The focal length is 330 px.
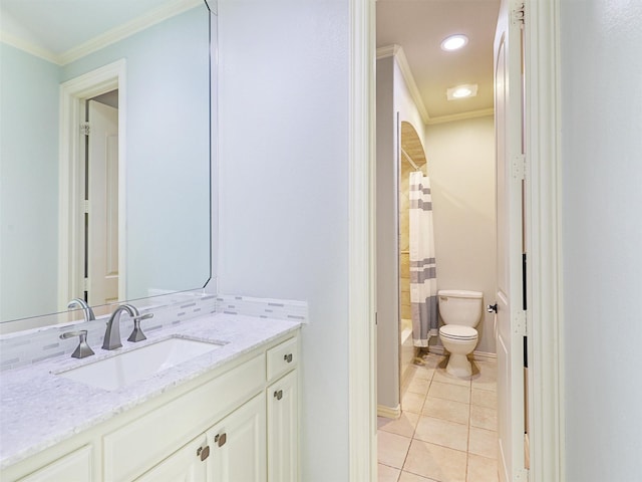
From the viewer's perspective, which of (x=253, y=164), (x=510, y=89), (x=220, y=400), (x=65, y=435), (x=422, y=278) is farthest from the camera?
(x=422, y=278)

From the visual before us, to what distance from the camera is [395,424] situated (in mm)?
2271

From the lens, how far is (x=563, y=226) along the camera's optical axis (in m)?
1.11

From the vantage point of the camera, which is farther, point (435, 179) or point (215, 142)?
point (435, 179)

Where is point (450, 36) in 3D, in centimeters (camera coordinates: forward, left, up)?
(225, -89, 140)

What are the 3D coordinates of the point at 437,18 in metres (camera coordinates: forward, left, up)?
(2.06, -0.74, 1.40)

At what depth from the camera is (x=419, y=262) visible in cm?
333

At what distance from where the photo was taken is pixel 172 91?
1.55 meters

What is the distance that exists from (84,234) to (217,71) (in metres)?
1.07

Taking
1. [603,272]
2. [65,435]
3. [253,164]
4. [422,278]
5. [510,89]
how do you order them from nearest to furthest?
[65,435] → [603,272] → [510,89] → [253,164] → [422,278]

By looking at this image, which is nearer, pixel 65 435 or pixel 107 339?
pixel 65 435

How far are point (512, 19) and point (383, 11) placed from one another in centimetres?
97

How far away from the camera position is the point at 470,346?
9.73 feet

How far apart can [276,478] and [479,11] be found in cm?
270

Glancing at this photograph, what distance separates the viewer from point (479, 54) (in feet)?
8.07

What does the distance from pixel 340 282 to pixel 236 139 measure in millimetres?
910

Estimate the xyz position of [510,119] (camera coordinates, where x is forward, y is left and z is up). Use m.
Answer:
(1.31, -0.76, 0.48)

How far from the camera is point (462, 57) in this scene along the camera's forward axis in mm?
2500

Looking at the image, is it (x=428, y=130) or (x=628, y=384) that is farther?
(x=428, y=130)

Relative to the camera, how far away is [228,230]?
5.55 feet

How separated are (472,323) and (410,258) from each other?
0.93 m

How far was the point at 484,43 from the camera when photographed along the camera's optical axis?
7.63 ft

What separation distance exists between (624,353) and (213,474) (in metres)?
1.13
